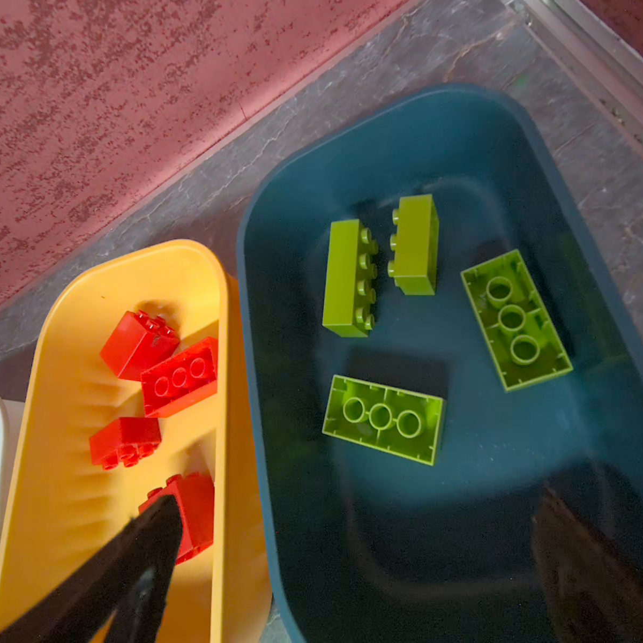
Operator: Suppose a hand presses on the camera-view right side of the green brick located at (x=527, y=351) and shoves it sideways; will the green brick located at (x=527, y=351) go toward the gripper or away from the gripper?
Robot: toward the gripper
Operator: If someone said the camera shows the green brick located at (x=527, y=351) on the gripper's left, would you disagree or agree?
Robot: disagree
